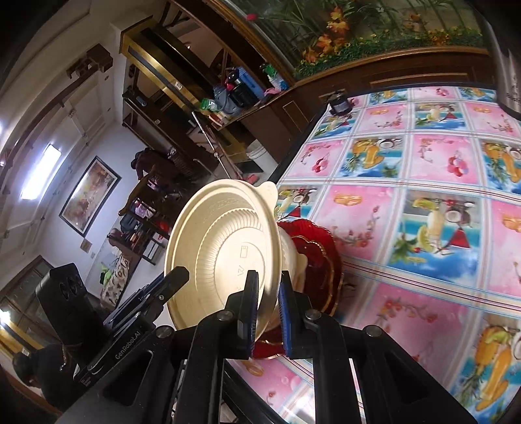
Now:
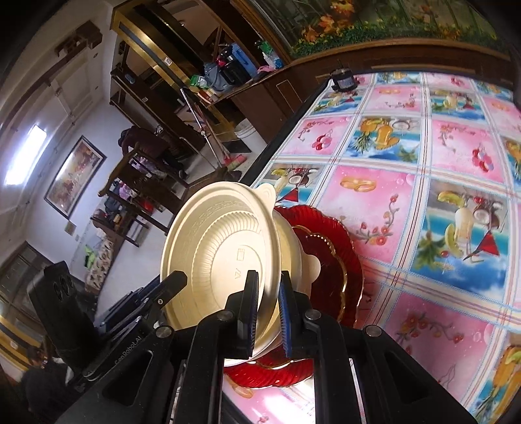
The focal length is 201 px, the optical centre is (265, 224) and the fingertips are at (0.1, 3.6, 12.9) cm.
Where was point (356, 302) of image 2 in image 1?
[340, 290]
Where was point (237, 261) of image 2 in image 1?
[240, 258]
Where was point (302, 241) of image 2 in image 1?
[300, 247]
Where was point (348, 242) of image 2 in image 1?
[337, 247]
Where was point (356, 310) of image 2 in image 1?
[340, 296]
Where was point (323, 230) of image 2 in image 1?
[318, 238]
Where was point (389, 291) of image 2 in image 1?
[369, 282]
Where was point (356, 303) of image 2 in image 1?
[340, 291]
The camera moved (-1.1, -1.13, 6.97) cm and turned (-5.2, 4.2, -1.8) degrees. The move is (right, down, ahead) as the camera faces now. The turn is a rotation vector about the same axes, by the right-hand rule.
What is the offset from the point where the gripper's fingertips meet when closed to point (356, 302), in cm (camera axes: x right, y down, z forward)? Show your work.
Same point in image 1: (340, 290)
Lens distortion: too large to triangulate
Depth ≈ 14.3 cm
Right of the camera ≈ 7.4 cm
Down from the camera ≈ 6.3 cm
From the fingertips = (right, down, depth) - fingertips = (7.4, 6.3, 14.3) - (0.1, 3.6, 12.9) = (7.3, 2.7, 1.4) cm
Would the fingertips close on that exact spot? no
